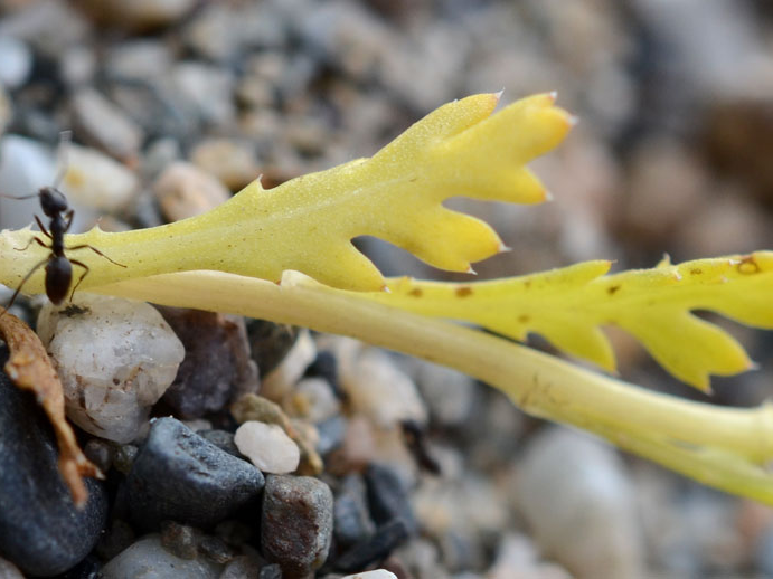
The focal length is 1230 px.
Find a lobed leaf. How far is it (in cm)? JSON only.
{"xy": [357, 203], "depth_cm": 5.1}
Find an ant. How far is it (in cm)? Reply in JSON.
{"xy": [55, 236], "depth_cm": 5.0}
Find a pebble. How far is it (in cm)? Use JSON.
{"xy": [110, 361], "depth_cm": 5.1}
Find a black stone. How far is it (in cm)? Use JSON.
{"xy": [185, 480], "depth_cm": 5.0}
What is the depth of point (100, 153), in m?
0.07
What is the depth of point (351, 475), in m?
0.06
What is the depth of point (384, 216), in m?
0.05
